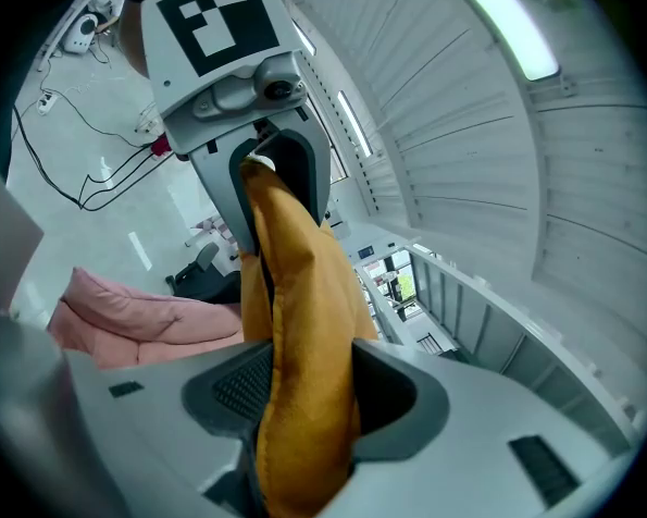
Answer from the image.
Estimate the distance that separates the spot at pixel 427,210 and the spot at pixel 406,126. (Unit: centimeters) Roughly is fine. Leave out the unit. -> 125
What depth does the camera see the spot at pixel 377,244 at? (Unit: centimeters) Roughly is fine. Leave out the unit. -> 461
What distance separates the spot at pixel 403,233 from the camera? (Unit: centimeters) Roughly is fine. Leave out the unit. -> 284
